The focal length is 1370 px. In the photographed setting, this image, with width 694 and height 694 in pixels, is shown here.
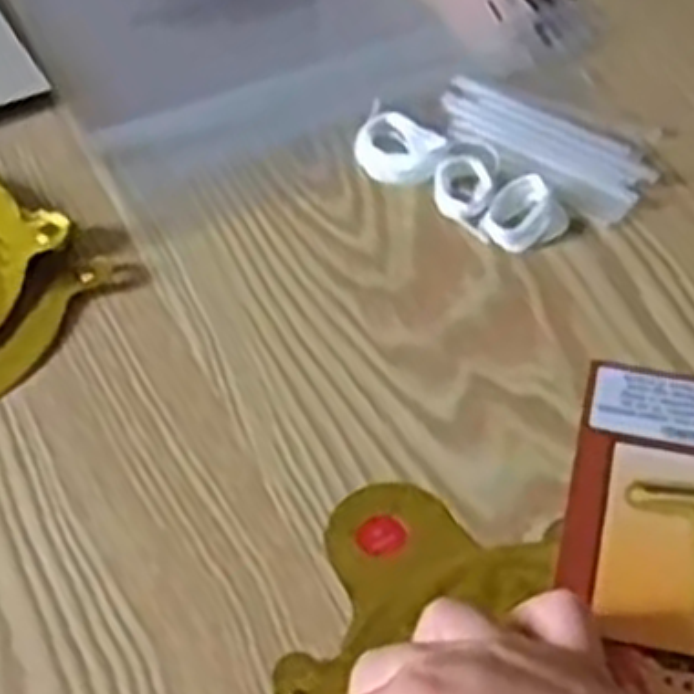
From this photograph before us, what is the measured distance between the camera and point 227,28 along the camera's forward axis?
1.991ft

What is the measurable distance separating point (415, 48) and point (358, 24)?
1.28 inches

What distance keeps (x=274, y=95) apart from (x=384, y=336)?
0.473 ft

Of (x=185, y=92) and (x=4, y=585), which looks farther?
(x=185, y=92)

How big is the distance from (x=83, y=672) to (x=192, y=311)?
141 mm

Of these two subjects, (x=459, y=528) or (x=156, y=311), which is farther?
(x=156, y=311)

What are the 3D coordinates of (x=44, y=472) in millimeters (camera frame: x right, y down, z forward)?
(-97, 40, 447)

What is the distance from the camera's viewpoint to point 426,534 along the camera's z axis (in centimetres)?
42.2

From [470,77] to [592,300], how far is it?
12.7 centimetres

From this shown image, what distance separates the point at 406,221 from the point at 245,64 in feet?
0.408

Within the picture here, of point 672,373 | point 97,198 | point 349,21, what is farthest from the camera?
point 349,21

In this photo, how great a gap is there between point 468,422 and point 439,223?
3.67 inches

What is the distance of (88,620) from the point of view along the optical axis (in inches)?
16.20

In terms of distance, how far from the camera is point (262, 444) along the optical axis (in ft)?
1.479

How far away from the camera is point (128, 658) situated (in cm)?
40.2

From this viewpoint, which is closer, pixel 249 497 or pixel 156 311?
pixel 249 497

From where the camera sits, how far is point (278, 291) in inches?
19.51

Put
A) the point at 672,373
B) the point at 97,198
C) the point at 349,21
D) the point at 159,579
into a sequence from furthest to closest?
the point at 349,21
the point at 97,198
the point at 672,373
the point at 159,579

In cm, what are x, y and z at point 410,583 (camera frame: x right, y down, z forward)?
(1.9, 7.1, 40.9)

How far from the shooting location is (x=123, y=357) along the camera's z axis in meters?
0.476

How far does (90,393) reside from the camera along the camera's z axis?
465mm

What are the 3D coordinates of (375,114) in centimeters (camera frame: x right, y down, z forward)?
(1.2, -9.4, 55.2)

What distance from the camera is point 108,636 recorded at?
0.407 metres
